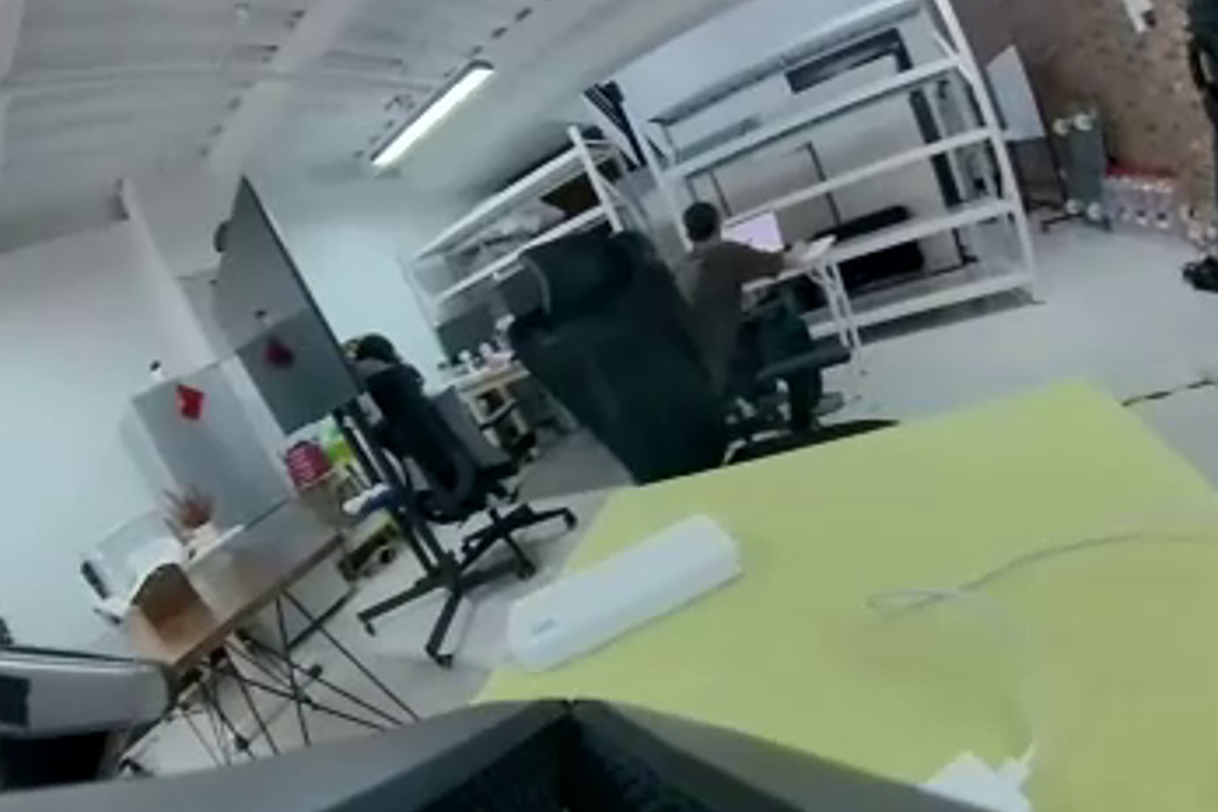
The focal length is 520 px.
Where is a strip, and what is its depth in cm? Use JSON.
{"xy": [628, 586], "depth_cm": 45.3}
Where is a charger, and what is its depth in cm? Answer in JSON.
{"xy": [988, 789], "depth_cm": 16.8}
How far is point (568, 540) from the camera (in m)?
2.36
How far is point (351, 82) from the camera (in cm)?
265.7
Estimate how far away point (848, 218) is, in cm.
388.1
